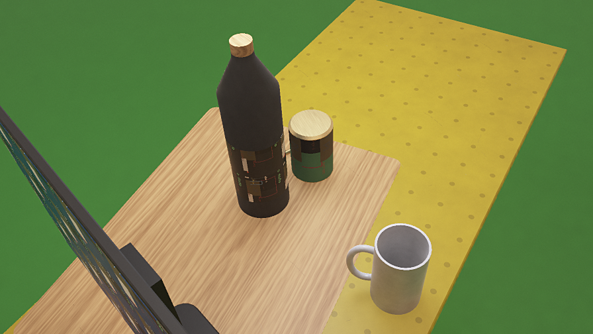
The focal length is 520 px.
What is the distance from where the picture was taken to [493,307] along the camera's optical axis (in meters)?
1.47

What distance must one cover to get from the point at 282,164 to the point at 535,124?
151.5 centimetres

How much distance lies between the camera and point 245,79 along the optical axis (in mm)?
674

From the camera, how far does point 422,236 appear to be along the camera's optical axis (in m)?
0.68

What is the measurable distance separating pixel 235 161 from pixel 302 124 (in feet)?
0.45

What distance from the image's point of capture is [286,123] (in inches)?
39.94

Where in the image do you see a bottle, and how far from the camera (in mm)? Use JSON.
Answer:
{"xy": [253, 130], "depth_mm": 715}

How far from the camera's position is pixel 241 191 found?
0.82 metres

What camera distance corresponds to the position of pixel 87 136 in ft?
6.76

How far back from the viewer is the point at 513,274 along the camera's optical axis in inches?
60.60

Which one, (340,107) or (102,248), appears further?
(340,107)

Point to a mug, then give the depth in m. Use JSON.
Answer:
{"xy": [390, 279], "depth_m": 0.668}

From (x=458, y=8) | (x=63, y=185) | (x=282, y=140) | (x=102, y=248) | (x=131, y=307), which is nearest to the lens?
(x=102, y=248)

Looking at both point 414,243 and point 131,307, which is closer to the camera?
point 131,307

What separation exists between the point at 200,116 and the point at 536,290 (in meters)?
1.36

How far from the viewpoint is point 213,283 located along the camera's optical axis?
77.5 cm

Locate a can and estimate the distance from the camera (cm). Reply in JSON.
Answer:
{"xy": [311, 145], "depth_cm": 83.3}

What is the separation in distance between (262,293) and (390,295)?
0.618ft

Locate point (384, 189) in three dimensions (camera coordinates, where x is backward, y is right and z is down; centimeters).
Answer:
(-88.5, 15.0, 3.8)

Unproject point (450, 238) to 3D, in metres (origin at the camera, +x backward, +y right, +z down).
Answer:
(-0.810, 0.241, 0.111)
